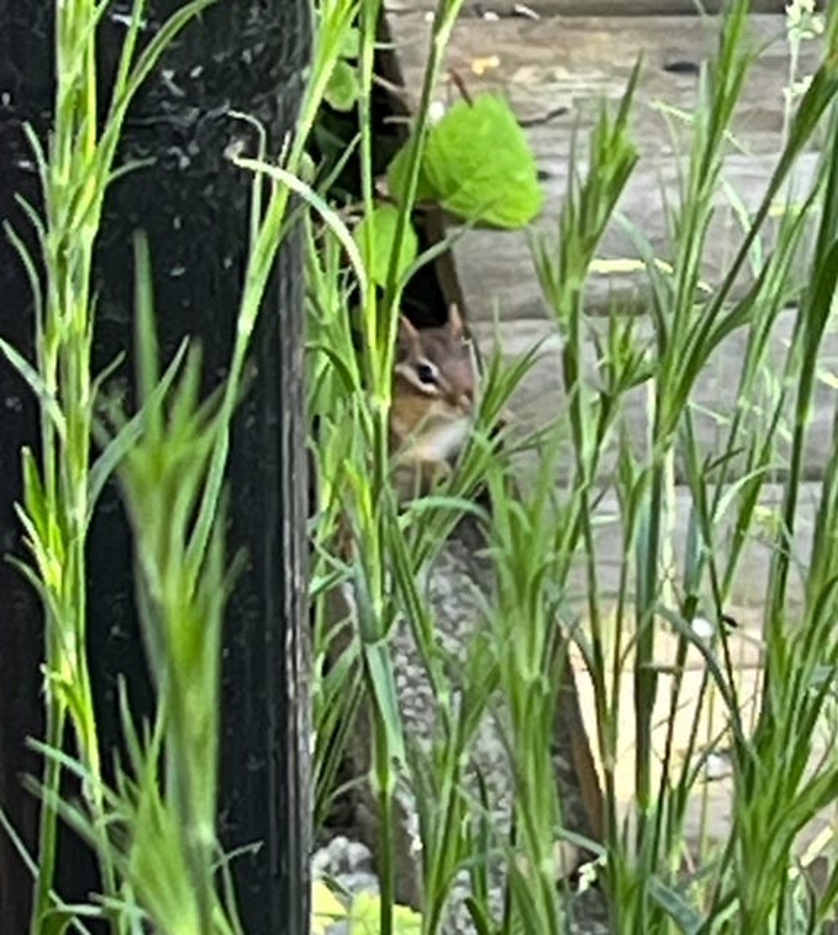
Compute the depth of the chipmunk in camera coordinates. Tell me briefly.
169 cm, roughly.
